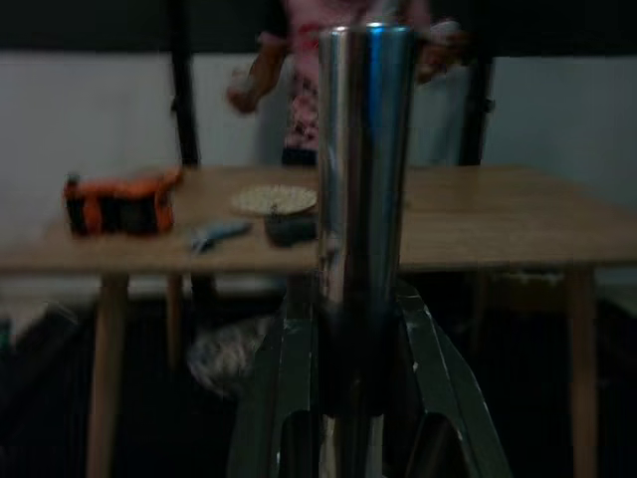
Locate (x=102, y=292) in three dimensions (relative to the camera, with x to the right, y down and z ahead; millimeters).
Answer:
(-325, 78, 596)

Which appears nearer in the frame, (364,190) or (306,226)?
(364,190)

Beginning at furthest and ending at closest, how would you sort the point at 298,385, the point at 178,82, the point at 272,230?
1. the point at 178,82
2. the point at 272,230
3. the point at 298,385

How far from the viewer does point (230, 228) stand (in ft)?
1.994

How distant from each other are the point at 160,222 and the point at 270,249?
17.4 cm

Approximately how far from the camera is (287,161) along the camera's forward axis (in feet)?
3.519

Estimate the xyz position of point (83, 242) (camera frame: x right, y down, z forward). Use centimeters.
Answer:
(-34.4, 0.3, 58.0)

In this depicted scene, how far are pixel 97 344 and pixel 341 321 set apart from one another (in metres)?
0.662

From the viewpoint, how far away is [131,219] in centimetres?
57.5

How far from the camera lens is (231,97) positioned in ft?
2.991

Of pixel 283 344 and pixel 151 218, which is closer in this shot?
pixel 283 344

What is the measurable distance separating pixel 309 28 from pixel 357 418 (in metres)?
0.998

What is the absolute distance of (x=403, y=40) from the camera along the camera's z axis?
0.208ft

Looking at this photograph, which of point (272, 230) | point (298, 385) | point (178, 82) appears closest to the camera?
point (298, 385)

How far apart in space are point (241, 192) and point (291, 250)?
0.289m

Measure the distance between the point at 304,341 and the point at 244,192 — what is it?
757 mm

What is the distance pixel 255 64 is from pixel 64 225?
0.654 metres

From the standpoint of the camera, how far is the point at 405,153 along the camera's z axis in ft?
0.233

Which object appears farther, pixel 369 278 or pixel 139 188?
pixel 139 188

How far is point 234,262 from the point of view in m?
0.537

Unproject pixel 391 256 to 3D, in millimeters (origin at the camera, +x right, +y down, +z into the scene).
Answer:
(14, 3, 76)

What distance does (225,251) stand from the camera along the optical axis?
0.563 meters

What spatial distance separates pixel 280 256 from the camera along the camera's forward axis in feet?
1.821
